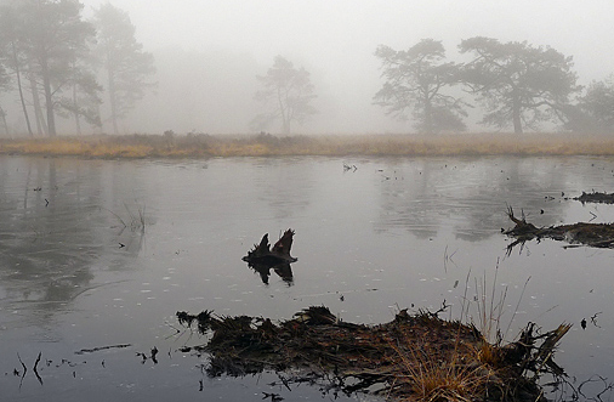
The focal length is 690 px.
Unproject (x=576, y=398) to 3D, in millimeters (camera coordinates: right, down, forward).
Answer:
(2353, 1731, 6035)

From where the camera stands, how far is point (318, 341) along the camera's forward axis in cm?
677

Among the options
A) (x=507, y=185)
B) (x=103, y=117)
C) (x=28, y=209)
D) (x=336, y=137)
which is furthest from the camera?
(x=103, y=117)

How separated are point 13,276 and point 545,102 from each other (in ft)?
185

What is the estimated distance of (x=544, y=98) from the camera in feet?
200

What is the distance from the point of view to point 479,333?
259 inches

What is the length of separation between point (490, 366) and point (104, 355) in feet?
12.4

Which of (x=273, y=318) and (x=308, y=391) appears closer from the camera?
(x=308, y=391)

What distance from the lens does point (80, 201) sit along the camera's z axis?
752 inches

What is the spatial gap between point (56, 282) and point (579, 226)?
9818 mm

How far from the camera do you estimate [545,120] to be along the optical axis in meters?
62.5

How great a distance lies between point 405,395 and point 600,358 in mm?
2354

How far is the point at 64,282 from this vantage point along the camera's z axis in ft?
32.2

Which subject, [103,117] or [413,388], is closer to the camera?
[413,388]

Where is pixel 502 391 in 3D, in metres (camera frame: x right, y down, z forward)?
(1.69, 1.65, 5.93)

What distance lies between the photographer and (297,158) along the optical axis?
3849cm

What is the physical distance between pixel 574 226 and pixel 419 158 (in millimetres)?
25154

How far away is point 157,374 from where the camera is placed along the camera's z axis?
637cm

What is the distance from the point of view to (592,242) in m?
12.9

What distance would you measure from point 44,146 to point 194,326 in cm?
3636

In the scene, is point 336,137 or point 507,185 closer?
point 507,185

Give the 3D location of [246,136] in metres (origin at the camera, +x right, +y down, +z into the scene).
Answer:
(-4.65, -4.90, 53.01)

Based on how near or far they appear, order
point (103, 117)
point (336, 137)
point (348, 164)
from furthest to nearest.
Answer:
1. point (103, 117)
2. point (336, 137)
3. point (348, 164)
